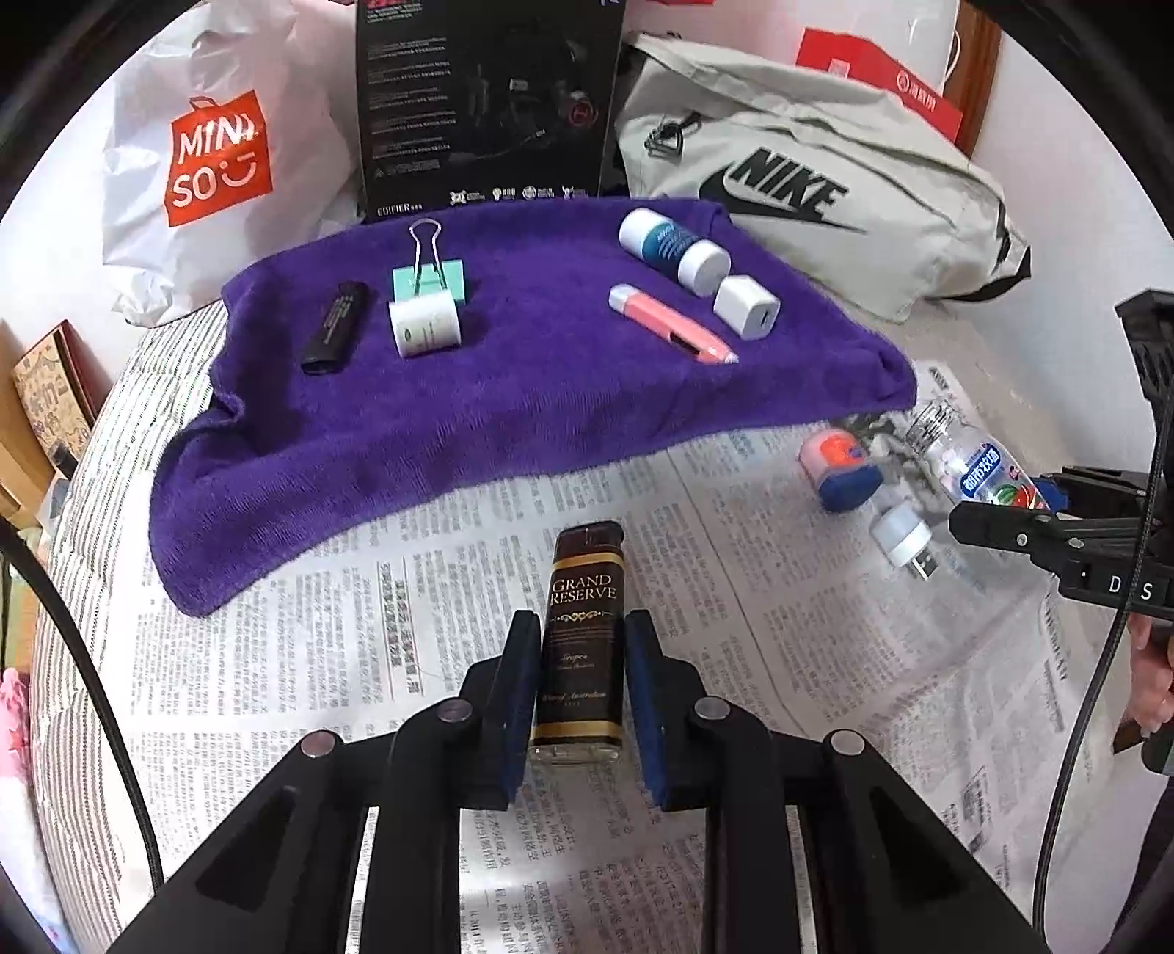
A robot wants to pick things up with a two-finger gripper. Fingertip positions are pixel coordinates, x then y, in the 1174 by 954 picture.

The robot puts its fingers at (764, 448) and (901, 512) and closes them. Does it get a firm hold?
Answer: No

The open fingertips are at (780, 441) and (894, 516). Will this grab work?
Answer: No

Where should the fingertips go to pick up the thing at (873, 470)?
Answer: [[779, 468], [890, 487]]

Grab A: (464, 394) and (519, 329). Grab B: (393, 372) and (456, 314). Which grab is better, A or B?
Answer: B

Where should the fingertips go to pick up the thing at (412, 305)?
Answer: [[357, 370], [484, 310]]

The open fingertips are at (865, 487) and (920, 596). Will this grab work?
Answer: No

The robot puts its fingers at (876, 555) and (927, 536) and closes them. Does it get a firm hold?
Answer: Yes

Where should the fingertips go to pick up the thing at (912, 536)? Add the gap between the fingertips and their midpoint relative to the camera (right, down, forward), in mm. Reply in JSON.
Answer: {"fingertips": [[867, 519], [932, 561]], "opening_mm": 42, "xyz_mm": [147, 14, 169]}

